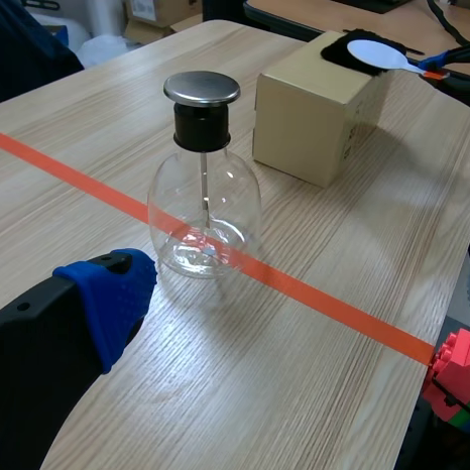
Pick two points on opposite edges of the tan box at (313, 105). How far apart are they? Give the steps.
True size ≈ 13.0 cm
Edges: (268, 165), (343, 67)
Apparent size = √((343 - 268)² + (165 - 67)²) = 123 px
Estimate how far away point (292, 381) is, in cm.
28.7
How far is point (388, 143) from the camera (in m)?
0.520
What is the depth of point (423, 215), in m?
0.425
